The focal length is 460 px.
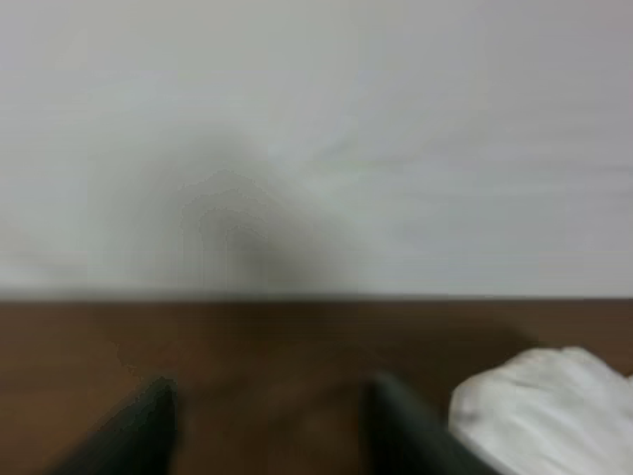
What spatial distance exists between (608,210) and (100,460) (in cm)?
33.2

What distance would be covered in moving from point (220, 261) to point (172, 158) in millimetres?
97

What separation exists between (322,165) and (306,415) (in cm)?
16.8

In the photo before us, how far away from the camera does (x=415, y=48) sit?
0.704 ft

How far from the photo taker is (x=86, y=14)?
191mm

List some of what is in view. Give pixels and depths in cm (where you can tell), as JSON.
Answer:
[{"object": "white wall", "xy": [268, 121], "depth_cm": 23.8}, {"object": "shirt", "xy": [580, 417]}]

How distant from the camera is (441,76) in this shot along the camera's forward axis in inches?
8.90

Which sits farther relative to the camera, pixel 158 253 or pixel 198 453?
pixel 158 253

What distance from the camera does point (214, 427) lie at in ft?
0.974

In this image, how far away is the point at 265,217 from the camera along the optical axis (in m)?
0.293

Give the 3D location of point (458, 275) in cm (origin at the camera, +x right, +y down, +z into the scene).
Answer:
(10.6, 2.9, 35.6)

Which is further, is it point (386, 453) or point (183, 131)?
point (183, 131)

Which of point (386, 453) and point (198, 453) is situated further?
point (198, 453)

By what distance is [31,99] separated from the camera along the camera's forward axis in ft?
0.709

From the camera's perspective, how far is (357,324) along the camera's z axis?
0.359m

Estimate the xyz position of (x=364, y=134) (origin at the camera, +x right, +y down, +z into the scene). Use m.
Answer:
(0.025, -0.055, 0.249)

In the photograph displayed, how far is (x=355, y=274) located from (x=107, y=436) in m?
0.290

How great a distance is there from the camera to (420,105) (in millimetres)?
238
